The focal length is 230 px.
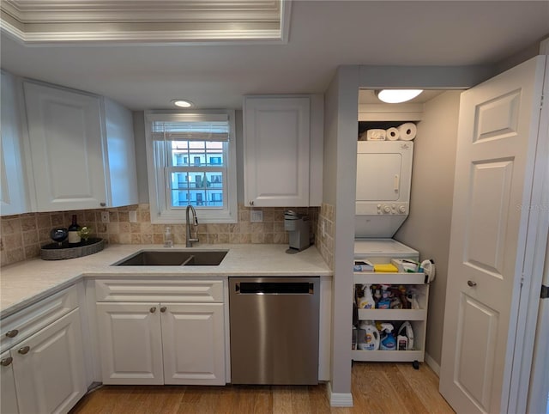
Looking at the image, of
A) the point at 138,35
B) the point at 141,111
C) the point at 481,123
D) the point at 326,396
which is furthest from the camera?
the point at 141,111

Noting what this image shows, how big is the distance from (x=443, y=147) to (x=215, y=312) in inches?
79.8

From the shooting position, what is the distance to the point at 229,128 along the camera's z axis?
7.06 feet

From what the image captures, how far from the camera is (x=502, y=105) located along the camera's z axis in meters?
1.17

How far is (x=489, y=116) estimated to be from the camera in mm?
1238

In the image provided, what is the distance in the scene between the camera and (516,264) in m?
1.10

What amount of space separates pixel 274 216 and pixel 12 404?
1897 mm

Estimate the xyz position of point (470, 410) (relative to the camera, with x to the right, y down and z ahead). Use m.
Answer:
(1.15, 1.19, 1.34)

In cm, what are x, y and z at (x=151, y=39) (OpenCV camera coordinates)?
(-56, -76, 105)

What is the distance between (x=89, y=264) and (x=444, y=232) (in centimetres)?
260

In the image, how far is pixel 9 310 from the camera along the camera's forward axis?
1.09 metres

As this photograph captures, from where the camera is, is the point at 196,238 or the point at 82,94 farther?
the point at 196,238

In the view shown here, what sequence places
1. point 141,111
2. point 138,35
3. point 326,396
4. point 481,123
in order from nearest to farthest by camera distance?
point 138,35, point 481,123, point 326,396, point 141,111

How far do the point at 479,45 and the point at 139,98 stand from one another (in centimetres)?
217

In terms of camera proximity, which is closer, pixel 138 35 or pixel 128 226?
pixel 138 35

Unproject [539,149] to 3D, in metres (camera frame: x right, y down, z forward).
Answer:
(1.21, -0.26, 1.05)

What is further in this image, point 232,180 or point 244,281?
point 232,180

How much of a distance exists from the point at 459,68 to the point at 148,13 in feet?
5.52

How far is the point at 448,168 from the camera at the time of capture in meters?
1.67

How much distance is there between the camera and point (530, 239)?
108 cm

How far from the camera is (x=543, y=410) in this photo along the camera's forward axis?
1.13m

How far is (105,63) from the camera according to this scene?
1.26 m

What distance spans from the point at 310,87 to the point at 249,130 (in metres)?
0.54
